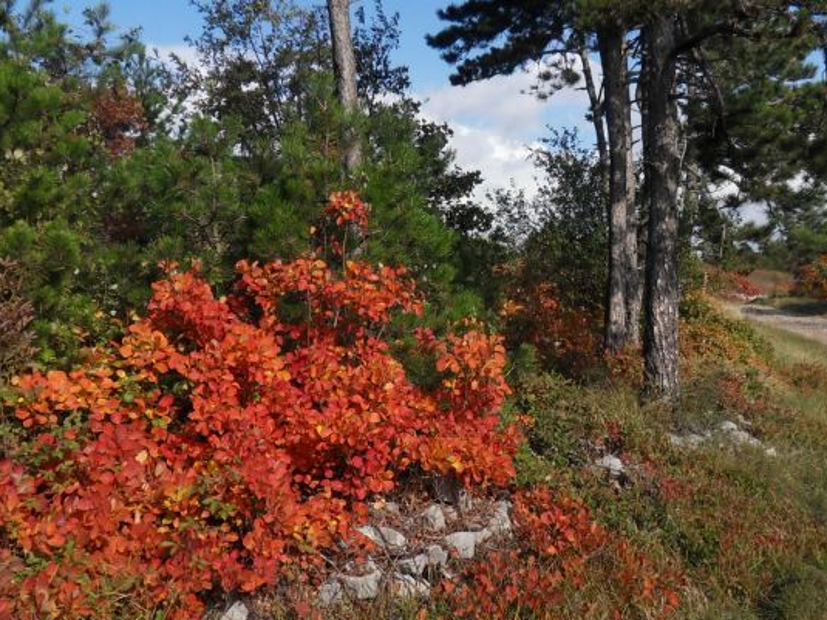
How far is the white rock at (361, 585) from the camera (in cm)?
512.5
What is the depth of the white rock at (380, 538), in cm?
565.6
